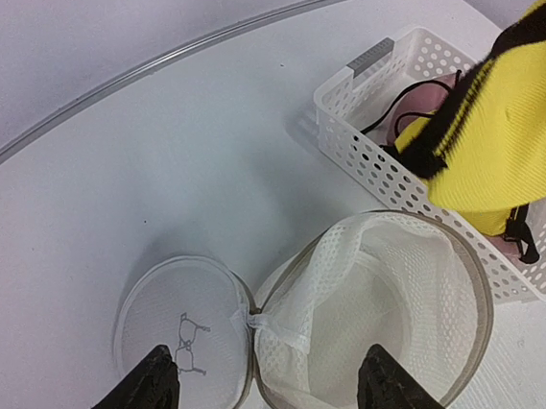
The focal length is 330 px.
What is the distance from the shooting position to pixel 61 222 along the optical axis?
33.8 cm

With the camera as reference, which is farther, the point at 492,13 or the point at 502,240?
the point at 492,13

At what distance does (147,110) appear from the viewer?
0.400 m

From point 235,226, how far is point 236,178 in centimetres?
5.5

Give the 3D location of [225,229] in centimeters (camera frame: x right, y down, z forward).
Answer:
(-4.7, 2.6, 32.9)

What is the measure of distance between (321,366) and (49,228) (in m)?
0.343

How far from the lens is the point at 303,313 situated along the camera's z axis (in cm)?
20.1

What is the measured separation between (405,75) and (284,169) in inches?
8.98

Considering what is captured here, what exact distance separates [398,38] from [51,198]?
467 mm

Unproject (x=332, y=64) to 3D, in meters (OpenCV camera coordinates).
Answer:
(0.083, -0.193, 0.422)

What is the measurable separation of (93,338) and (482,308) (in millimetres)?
342

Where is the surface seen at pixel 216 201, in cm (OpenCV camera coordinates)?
(-6.0, -0.3, 34.3)

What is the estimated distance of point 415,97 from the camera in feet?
1.055

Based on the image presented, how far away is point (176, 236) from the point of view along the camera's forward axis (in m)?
0.327

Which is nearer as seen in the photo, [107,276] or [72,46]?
[107,276]

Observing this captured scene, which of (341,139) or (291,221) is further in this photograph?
(291,221)

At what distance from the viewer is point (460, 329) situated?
181 millimetres

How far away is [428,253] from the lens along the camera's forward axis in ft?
0.709

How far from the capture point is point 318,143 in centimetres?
35.4

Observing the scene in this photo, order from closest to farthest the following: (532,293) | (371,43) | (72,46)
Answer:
1. (532,293)
2. (72,46)
3. (371,43)

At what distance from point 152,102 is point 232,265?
0.249 m

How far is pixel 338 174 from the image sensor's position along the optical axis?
35.1 centimetres

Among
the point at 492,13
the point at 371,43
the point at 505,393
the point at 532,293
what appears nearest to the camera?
the point at 532,293
